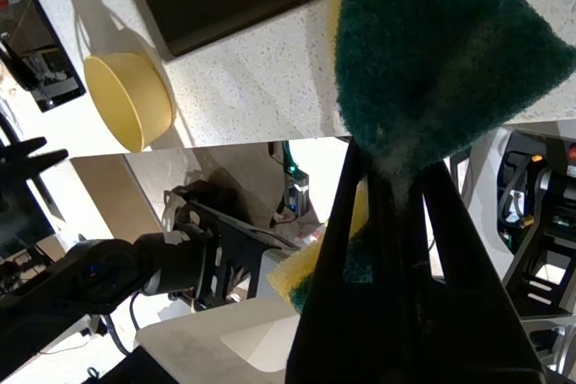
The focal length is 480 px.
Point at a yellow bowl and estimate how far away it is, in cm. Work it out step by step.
Position in the image: (125, 83)
Opposite edges: (106, 54), (155, 139)
Apparent size = √((155 − 106)² + (139 − 54)²) = 98 px
Physical size ≈ 10.5 cm
Distance from the camera = focal length × physical size ÷ apparent size = 480 × 10.5 ÷ 98 = 51.4 cm
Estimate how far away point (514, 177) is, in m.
1.046
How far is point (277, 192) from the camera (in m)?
2.133
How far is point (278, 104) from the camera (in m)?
0.407
